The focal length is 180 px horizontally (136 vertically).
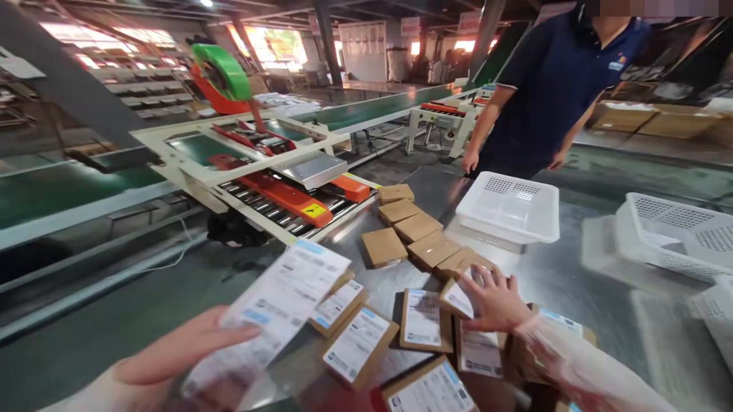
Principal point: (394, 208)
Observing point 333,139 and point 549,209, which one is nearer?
point 549,209

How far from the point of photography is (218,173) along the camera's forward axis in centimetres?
54.5

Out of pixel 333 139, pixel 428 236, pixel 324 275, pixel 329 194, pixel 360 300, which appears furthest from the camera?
pixel 329 194

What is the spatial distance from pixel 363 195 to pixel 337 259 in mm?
599

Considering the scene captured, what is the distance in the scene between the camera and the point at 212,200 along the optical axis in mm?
720

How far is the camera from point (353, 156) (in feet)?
9.955

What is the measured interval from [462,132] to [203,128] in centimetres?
200.2

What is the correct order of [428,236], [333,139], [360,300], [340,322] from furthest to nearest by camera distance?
1. [333,139]
2. [428,236]
3. [360,300]
4. [340,322]

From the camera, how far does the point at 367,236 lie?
2.005 ft

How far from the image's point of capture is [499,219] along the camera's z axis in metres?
0.749

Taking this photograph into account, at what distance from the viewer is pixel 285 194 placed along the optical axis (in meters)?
0.744

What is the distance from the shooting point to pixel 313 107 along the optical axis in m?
2.306

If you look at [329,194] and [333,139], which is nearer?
[333,139]

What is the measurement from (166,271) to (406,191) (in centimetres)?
172.9

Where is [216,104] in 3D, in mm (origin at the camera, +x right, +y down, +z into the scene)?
(-1845, -1427, 1889)

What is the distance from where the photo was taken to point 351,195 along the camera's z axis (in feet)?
2.633

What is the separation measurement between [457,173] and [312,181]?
1451 mm

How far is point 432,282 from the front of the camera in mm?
560

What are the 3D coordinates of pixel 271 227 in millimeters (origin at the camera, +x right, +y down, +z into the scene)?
(-478, 103, 712)

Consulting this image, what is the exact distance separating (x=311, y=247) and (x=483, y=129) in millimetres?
1010

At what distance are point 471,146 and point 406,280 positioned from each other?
872mm

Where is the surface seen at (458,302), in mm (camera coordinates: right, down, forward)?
(131, 255, 368)

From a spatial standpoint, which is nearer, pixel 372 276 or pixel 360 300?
pixel 360 300
